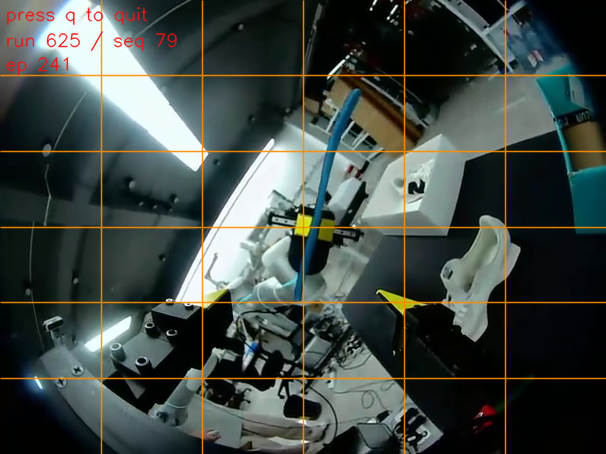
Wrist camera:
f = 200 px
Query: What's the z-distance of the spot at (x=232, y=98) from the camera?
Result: 10.7ft
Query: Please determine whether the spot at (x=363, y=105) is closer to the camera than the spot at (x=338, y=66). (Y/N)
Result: Y
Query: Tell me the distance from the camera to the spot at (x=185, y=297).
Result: 15.1ft
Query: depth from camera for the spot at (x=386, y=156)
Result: 13.6ft
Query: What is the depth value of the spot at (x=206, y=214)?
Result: 15.3ft
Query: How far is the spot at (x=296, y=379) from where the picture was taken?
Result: 6.2ft
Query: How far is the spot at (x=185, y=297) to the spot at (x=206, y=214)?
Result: 8.0ft
